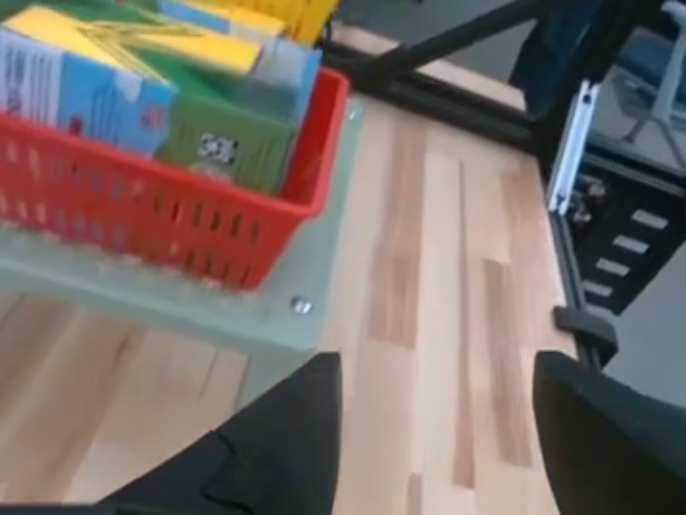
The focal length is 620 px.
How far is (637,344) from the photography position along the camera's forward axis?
1.973 meters

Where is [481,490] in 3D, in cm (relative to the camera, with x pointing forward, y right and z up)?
(38.1, 8.7, -14.6)

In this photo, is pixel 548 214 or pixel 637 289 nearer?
pixel 548 214

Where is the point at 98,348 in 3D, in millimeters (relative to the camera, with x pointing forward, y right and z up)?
(382, -145, -55)

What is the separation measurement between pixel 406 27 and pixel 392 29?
0.118 m

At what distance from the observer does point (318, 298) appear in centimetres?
26.8

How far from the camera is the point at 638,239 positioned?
2.608 feet

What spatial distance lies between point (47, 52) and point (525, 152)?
637 mm

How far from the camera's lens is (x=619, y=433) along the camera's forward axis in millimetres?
72

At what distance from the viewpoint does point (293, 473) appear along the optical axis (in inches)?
2.76

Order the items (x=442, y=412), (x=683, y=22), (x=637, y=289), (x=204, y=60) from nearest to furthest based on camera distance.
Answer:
(x=204, y=60), (x=442, y=412), (x=637, y=289), (x=683, y=22)

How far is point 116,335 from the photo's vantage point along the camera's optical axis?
392 mm

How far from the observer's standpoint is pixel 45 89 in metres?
0.209

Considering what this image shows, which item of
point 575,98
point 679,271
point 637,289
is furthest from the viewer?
point 679,271

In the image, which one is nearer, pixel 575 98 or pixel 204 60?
pixel 204 60

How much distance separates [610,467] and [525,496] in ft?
1.141

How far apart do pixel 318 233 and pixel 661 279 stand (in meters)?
2.385

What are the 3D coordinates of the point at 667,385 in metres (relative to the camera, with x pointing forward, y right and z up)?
(1.869, 1.020, -0.402)

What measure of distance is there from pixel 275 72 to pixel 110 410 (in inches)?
8.35

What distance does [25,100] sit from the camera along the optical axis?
211 mm

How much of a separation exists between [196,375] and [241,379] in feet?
0.088

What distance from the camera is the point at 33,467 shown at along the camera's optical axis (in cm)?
32.0

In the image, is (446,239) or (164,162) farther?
(446,239)
